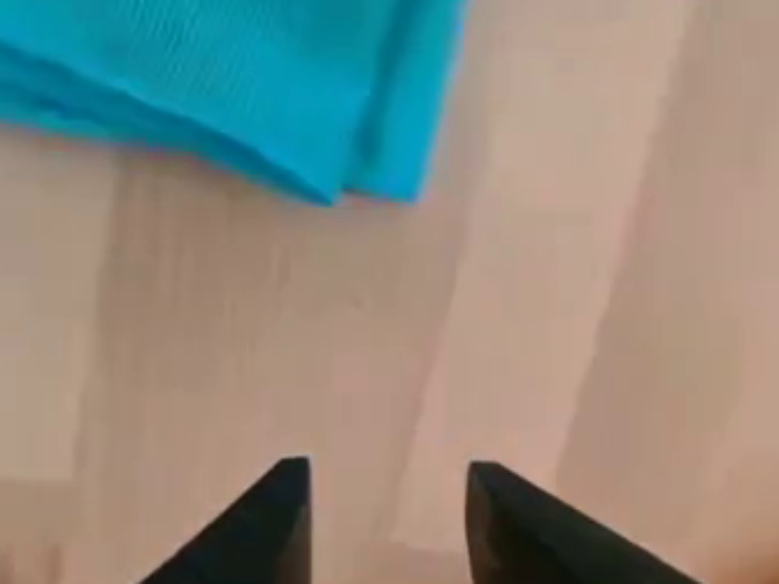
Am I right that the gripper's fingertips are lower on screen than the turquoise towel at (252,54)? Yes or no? Yes
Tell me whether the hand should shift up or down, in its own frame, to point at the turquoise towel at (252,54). Up
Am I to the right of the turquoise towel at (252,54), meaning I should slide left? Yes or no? Yes
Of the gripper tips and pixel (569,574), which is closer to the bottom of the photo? Pixel (569,574)
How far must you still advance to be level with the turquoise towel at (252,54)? 3.9 in
